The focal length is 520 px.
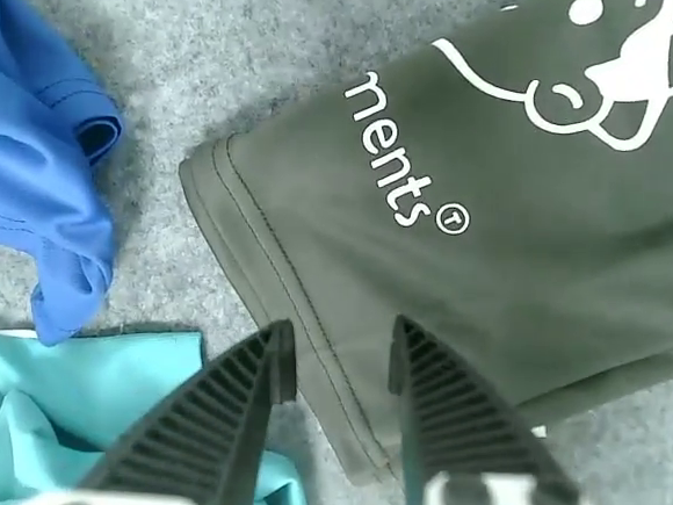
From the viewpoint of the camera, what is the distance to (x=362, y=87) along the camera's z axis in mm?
199

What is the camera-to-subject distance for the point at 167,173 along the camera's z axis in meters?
0.210

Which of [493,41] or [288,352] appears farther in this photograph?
[493,41]

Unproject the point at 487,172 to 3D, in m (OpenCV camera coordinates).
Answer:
(0.059, -0.031, 0.205)

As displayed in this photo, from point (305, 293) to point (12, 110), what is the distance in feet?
0.399

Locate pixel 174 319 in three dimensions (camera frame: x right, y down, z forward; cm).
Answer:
(-7.0, 2.9, 22.5)

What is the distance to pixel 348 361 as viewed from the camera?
22.7cm

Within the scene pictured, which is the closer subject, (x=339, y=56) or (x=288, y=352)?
(x=288, y=352)

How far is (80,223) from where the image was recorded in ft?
0.565

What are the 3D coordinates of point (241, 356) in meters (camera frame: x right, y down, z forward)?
(-0.021, 0.023, 0.115)

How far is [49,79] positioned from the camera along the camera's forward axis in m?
0.182

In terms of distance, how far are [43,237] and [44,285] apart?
0.058ft

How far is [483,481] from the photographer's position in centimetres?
7.7

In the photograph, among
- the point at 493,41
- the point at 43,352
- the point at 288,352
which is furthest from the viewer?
the point at 43,352

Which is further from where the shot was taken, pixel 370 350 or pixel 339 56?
pixel 370 350

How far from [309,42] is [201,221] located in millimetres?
82

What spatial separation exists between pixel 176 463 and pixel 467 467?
46 mm

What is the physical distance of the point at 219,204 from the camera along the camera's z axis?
212mm

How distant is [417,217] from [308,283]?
53mm

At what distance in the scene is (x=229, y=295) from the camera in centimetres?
22.1

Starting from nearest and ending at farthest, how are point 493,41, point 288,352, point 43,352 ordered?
point 288,352
point 493,41
point 43,352

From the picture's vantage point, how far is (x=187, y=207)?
213 millimetres

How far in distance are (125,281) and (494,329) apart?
6.17 inches
